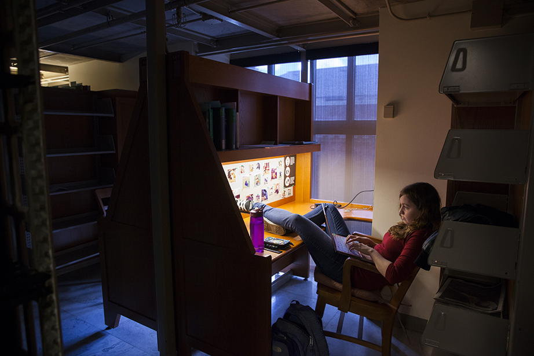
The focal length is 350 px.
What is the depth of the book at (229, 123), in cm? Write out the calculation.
Edge pixels: (228, 102), (230, 149)
Physical size ~ 33.1 cm
Apparent size = sqrt((230 - 228)**2 + (149 - 102)**2) = 47 px
Depth = focal length * physical size / apparent size = 350 * 33.1 / 47 = 246.5 cm
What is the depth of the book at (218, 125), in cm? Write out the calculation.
Edge pixels: (217, 101), (220, 150)
Physical size ~ 33.8 cm
Apparent size = sqrt((220 - 217)**2 + (150 - 101)**2) = 49 px
Depth = focal length * physical size / apparent size = 350 * 33.8 / 49 = 241.4 cm
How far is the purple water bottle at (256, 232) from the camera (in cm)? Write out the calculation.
Edge pixels: (256, 208), (256, 252)
Physical size ~ 28.9 cm
Apparent size = 252 - 208 = 44 px
Depth = focal length * physical size / apparent size = 350 * 28.9 / 44 = 229.9 cm
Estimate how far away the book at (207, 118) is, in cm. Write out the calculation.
Edge pixels: (201, 103), (212, 138)
Physical size ~ 24.3 cm
Apparent size = sqrt((212 - 201)**2 + (138 - 103)**2) = 37 px
Depth = focal length * physical size / apparent size = 350 * 24.3 / 37 = 229.9 cm
